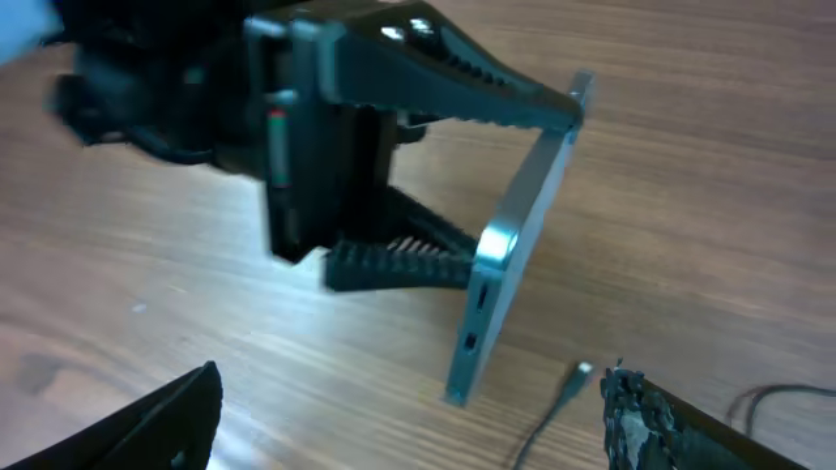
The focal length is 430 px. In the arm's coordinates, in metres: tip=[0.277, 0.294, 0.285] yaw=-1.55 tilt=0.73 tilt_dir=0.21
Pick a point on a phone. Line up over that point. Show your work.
Phone: at (515, 248)
Where the gripper would land: (471, 367)
Offset right in the picture ≈ 0.024 m
Offset up in the picture ≈ 0.031 m
Picture right, in the arm's axes = (cos(yaw), sin(yaw)) = (cos(-1.55), sin(-1.55)) = (0.021, -1.000)
Picture up, in the arm's axes = (-sin(yaw), cos(yaw)) = (1.000, 0.021)
Move = offset right × picture right + offset up × picture up = 0.024 × (0.021, -1.000) + 0.031 × (1.000, 0.021) = (0.032, -0.023) m
Goal = tip + move = (0.277, 0.294) + (0.032, -0.023) = (0.309, 0.271) m
Length of the move = √(0.032² + (-0.023)²) = 0.039 m
Lined up already (within 0.02 m)? 0.039 ≥ 0.02, so no
